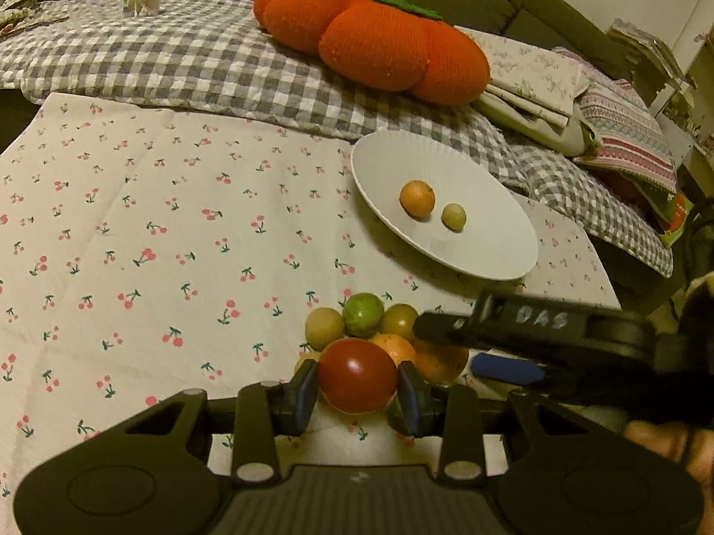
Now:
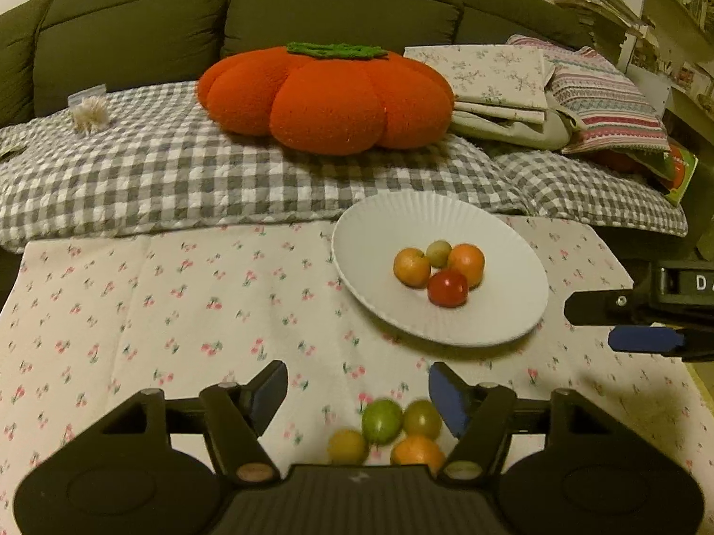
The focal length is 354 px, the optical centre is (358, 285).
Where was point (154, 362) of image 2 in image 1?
[151, 213]
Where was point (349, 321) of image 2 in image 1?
[348, 226]
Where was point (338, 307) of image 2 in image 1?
[341, 212]
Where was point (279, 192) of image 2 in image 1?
[310, 104]
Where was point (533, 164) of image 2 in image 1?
[544, 160]
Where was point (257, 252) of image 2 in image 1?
[275, 148]
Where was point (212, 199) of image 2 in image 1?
[245, 92]
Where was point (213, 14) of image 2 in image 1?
out of view
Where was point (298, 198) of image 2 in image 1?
[326, 114]
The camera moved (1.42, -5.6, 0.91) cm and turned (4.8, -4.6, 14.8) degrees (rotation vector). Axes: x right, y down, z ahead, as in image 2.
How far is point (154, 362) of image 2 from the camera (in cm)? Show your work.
Match in image 1: (151, 213)
Lens distortion: too large to triangulate
Depth by eye ~ 24.4 cm
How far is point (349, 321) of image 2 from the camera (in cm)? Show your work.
Match in image 1: (348, 226)
Lens distortion: small
Without the rotation = (348, 226) rotated by (-4.8, 4.6, -14.8) degrees = (365, 257)
Disparity in y = 257 - 321 = -64 px
Pixels from centre = 257 - 285 = -28 px
Depth = (focal length * move down - pixels from centre * move ahead) / disparity = (354 * (-5.6) - (-28) * 0.91) / (-64) = (-1982.4 - (-25.48)) / (-64) = -1956.92 / (-64) = 30.6 cm
